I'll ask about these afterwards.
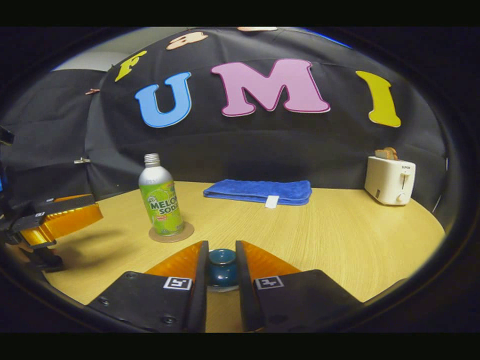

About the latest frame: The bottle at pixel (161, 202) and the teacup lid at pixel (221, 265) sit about 18 cm from each other.
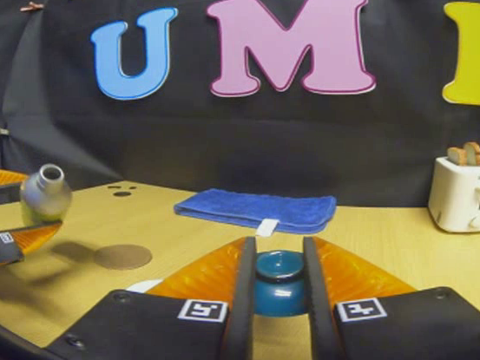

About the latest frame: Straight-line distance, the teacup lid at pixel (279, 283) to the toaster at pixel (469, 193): 40 cm.
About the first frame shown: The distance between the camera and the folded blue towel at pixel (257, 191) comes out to 47 cm.
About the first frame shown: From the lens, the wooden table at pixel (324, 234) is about 23 cm away.
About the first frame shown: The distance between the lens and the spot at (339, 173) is 45 cm.
